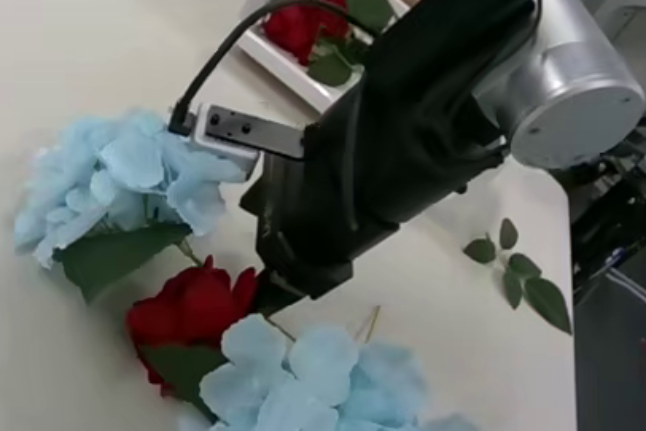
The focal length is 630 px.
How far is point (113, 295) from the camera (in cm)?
40.8
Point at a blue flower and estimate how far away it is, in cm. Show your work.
Pixel: (131, 172)
Endpoints: (25, 200), (225, 159)
Size in the image = √((225 − 25)² + (200 − 159)²) = 204 px
Real size ≈ 13.0 cm
Distance from the camera = focal length × real size ÷ size in the image = 630 × 13.0 ÷ 204 = 40.1 cm
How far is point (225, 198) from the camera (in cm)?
54.4
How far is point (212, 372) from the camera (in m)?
0.330
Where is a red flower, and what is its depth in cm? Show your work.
Pixel: (206, 302)
Endpoints: (138, 347), (255, 274)
Size in the image = √((255 − 138)² + (347 − 274)²) = 138 px
Real size ≈ 8.3 cm
Distance from the camera = focal length × real size ÷ size in the image = 630 × 8.3 ÷ 138 = 37.9 cm
